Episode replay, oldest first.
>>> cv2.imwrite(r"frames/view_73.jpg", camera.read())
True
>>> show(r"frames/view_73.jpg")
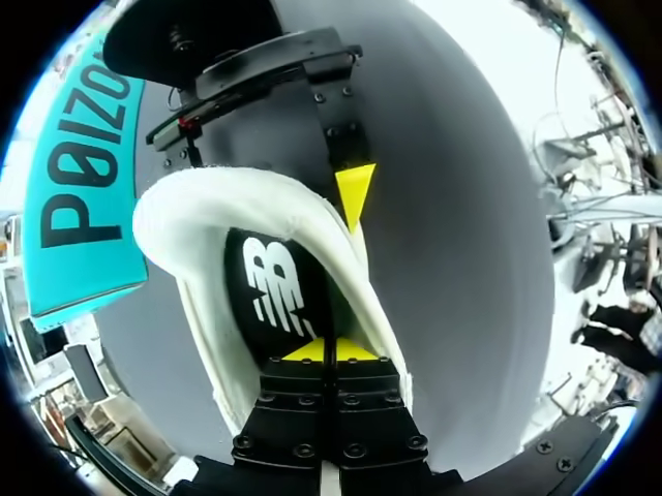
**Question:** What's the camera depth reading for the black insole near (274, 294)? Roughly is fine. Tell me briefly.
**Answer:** Close to 4 inches.

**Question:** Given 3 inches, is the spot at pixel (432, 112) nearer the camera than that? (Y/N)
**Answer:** N

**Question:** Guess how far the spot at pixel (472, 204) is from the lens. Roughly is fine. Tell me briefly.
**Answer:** Somewhere near 5 inches.

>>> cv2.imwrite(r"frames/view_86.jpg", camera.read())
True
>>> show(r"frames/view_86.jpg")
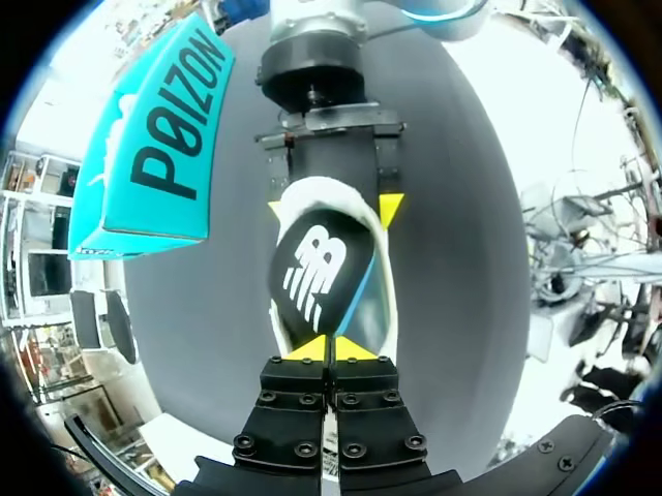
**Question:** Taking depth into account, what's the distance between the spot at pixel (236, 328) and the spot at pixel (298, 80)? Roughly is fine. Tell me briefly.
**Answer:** About 11 inches.

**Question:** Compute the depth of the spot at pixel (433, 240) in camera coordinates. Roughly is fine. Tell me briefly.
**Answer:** 8 inches, roughly.

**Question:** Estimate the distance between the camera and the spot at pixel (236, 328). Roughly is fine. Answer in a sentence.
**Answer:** It's roughly 10 inches from the lens.

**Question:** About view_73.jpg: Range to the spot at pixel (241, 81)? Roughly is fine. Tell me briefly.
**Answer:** Roughly 3 inches.

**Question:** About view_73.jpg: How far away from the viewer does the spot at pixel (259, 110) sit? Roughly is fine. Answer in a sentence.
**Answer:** I'd estimate 6 inches.

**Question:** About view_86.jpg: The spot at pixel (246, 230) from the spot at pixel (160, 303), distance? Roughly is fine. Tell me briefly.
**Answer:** approx 9 inches

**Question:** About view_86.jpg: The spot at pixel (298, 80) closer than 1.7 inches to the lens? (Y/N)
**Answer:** N

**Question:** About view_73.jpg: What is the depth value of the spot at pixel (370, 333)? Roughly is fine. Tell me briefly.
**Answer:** 4 inches from the camera.

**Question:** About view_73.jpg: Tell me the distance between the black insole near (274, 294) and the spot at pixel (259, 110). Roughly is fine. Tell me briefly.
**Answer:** Just about 6 inches.

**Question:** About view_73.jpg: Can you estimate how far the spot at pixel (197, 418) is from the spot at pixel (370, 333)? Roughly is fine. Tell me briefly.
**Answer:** Best guess: 12 inches.

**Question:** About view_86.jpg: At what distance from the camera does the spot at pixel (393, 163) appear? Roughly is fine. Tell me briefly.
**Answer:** Estimated at 6 inches.

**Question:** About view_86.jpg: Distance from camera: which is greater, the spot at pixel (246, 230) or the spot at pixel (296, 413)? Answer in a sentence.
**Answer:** The spot at pixel (246, 230) sits farther back.

